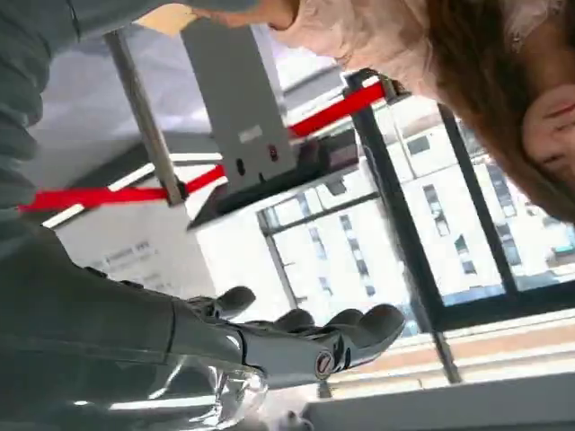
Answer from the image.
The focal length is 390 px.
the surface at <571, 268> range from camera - 3.10 meters
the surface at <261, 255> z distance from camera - 4.08 meters
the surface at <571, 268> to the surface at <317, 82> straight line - 2.65 meters
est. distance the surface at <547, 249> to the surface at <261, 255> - 2.60 meters
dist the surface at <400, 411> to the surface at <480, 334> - 1.24 meters
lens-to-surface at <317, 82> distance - 3.45 meters
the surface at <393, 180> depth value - 3.56 meters
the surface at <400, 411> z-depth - 3.37 meters
